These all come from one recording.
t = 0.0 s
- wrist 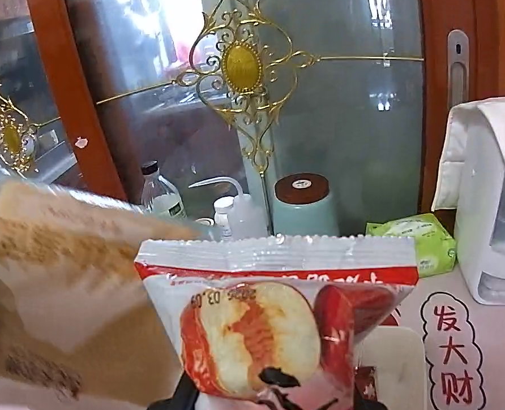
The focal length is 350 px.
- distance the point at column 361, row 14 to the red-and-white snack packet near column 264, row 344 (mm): 539
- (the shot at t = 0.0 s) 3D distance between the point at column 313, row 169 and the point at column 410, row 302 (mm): 290
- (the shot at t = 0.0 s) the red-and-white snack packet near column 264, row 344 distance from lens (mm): 83
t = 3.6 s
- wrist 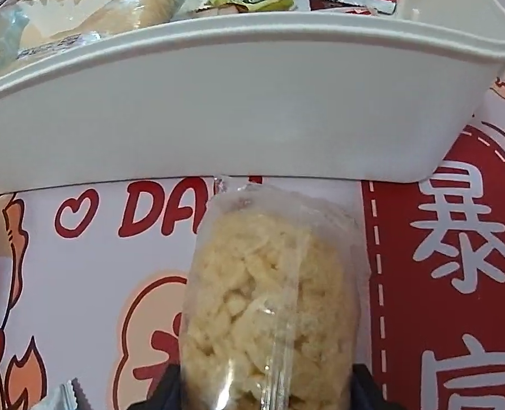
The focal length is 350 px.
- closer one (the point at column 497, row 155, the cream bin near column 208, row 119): cream bin near column 208, row 119
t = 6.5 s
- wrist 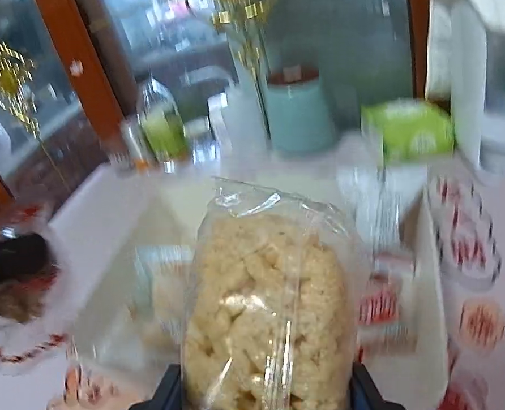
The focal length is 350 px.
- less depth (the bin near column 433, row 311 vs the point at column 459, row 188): bin near column 433, row 311
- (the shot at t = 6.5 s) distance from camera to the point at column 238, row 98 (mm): 562
